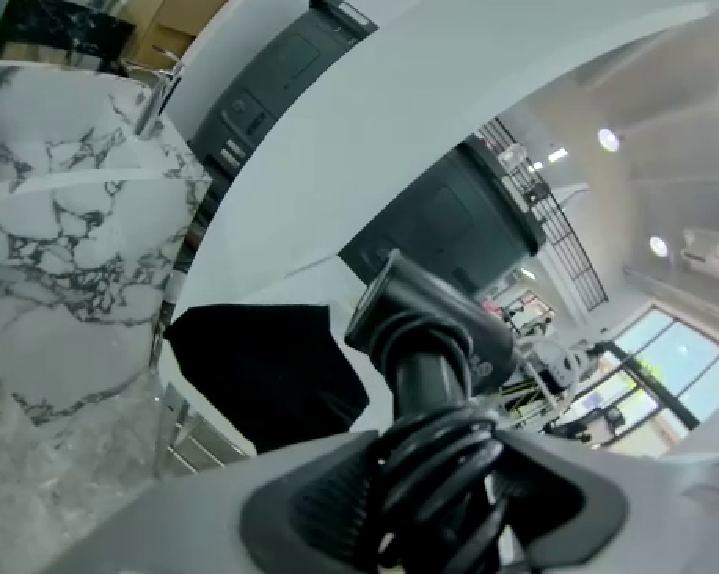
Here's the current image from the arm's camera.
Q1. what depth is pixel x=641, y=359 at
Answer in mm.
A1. 2789 mm

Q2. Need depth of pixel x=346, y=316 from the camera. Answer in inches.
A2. 22.5 in

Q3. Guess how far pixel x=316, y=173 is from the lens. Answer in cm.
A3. 42.6 cm

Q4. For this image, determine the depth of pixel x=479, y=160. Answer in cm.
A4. 65.3 cm

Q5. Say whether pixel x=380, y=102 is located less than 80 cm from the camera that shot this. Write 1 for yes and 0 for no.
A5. 1

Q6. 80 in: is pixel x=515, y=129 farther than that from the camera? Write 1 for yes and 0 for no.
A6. 1

